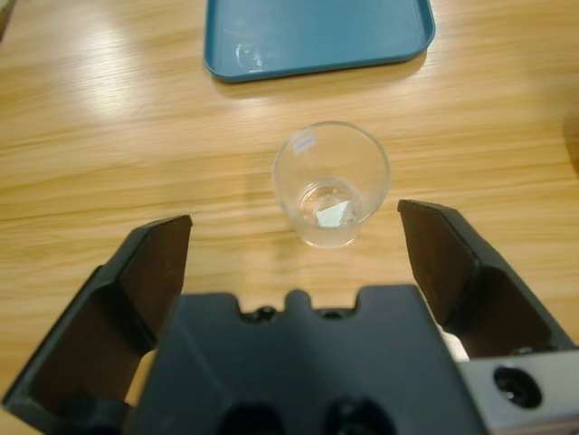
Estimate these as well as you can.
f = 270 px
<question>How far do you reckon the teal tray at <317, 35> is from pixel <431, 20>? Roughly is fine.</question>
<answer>0.11 metres.</answer>
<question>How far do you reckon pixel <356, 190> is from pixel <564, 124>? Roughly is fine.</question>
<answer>0.20 metres.</answer>
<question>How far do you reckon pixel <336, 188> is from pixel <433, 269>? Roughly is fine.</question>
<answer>0.16 metres.</answer>
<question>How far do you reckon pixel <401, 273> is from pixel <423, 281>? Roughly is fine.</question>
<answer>0.13 metres.</answer>
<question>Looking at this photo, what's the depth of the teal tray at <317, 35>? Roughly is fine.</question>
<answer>0.28 metres.</answer>
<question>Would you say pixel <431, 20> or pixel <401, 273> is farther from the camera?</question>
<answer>Pixel <431, 20>.</answer>
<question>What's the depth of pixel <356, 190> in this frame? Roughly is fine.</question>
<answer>0.24 metres.</answer>
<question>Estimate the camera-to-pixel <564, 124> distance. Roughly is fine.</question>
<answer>0.23 metres.</answer>
